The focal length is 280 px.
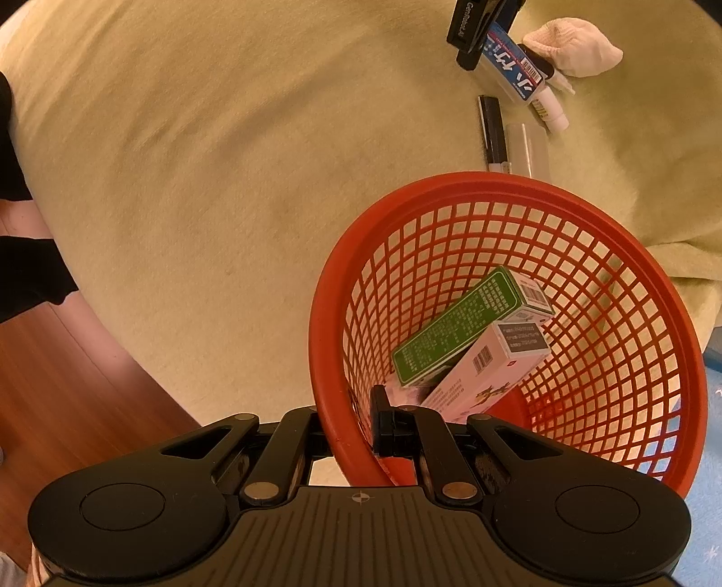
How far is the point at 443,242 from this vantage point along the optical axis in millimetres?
191

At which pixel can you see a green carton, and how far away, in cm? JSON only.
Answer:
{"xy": [456, 329], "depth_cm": 19.2}

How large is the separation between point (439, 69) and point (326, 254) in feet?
0.744

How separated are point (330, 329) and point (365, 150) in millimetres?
184

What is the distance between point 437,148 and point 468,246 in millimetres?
108

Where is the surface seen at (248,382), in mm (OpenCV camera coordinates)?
(-99, 66, 245)

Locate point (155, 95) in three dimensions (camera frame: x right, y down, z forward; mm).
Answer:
(-200, -209, 177)

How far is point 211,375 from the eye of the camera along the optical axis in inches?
9.40

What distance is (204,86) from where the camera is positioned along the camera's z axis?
0.613 ft

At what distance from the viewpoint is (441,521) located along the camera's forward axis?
47 millimetres

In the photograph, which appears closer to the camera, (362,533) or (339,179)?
(362,533)

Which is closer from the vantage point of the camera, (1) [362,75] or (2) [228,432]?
(2) [228,432]

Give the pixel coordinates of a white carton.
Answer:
(491,366)

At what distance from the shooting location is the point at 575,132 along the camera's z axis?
0.245 meters

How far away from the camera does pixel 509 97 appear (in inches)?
9.02

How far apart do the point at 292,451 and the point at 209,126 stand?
262mm

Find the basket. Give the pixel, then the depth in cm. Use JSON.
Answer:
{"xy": [451, 190], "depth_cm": 15.3}

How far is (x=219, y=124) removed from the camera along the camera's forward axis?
199 millimetres

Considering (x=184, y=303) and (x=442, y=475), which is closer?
(x=442, y=475)

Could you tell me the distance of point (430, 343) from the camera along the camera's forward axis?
206 millimetres
